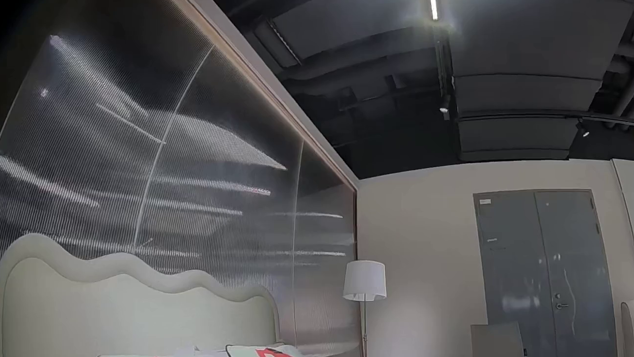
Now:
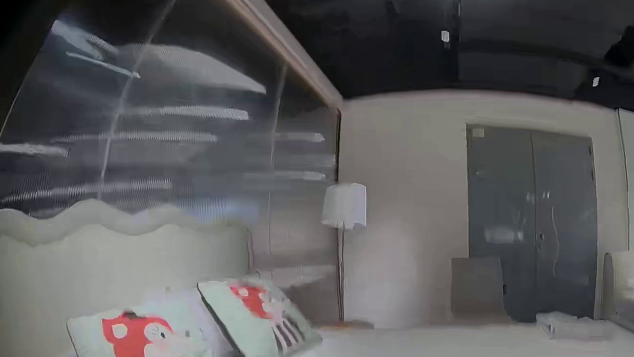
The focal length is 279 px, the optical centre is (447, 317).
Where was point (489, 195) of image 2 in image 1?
[502, 263]
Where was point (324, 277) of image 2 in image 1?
[348, 351]
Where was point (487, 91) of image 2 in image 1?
[489, 162]
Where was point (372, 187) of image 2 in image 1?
[391, 265]
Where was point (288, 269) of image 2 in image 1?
[312, 345]
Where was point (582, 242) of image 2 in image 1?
[597, 296]
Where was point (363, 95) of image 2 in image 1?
[376, 175]
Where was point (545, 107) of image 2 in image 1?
[545, 170]
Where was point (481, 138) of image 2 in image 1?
[488, 206]
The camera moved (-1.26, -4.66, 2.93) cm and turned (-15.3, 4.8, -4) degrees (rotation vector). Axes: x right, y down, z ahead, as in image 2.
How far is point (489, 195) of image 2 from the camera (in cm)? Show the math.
In image 1: (502, 263)
Lens distortion: too large to triangulate
Estimated depth ≈ 268.2 cm
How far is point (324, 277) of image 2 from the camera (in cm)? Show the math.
In image 1: (348, 351)
Lens distortion: too large to triangulate
Estimated depth ≈ 241.5 cm
